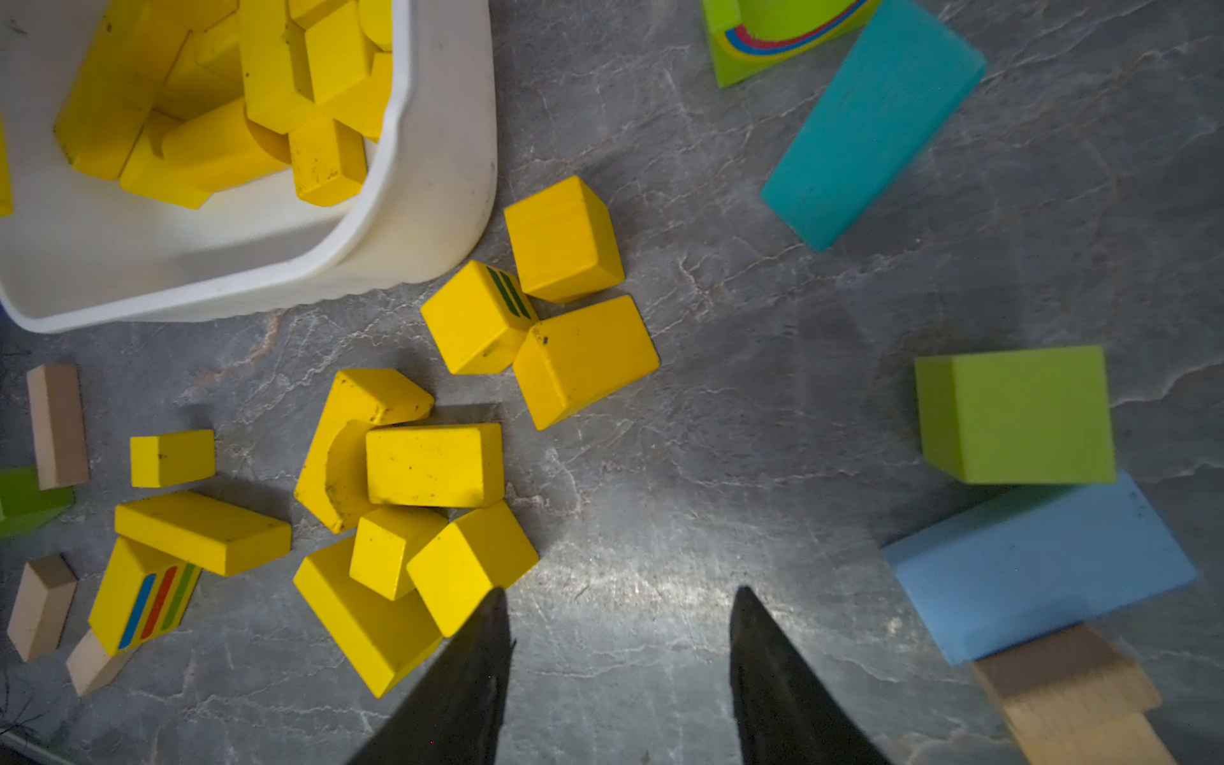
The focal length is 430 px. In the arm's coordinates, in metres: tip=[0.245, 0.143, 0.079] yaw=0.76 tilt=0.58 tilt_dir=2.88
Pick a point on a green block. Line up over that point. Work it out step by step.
Green block: at (1014, 418)
Where the gripper would land: (676, 523)
Error right in the picture ~ 0.087 m
Error up in the picture ~ 0.041 m
Picture right, in the arm's axes = (cos(yaw), sin(yaw)) = (cos(0.76), sin(0.76)) = (0.725, 0.689)
Picture up, in the arm's axes = (-sin(yaw), cos(yaw)) = (-0.689, 0.725)
Move = error right * picture right + error up * picture up = 0.087 * (0.725, 0.689) + 0.041 * (-0.689, 0.725) = (0.035, 0.090) m
Goal = tip + move = (0.245, 0.143) + (0.035, 0.090) = (0.280, 0.233) m
Length of the move = sqrt(0.035**2 + 0.090**2) = 0.097 m
Lined up already (within 0.02 m)? 0.097 >= 0.02, so no
